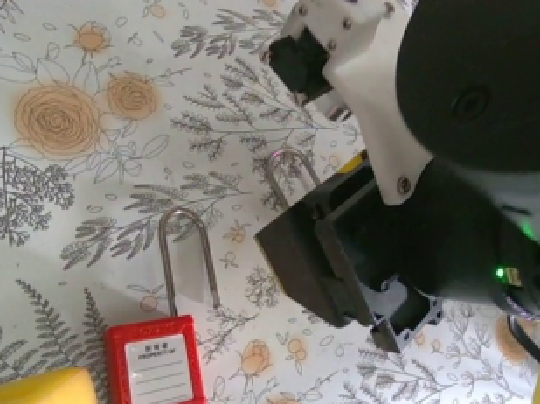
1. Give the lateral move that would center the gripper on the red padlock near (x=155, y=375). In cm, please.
6.9 cm left
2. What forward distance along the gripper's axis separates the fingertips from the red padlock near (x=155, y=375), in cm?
~8.6 cm
